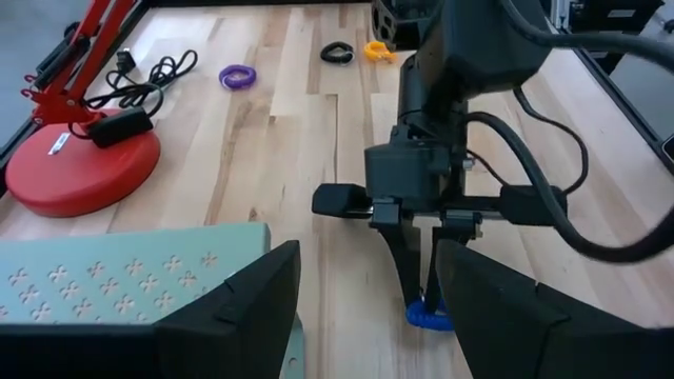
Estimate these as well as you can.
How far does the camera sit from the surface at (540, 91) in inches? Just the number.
18.1
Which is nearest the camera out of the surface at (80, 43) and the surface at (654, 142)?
surface at (80, 43)
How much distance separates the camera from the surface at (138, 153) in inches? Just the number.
14.5
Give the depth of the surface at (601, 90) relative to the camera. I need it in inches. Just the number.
18.1
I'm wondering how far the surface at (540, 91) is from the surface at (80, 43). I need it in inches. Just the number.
20.9
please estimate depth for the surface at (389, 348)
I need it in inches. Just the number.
10.3
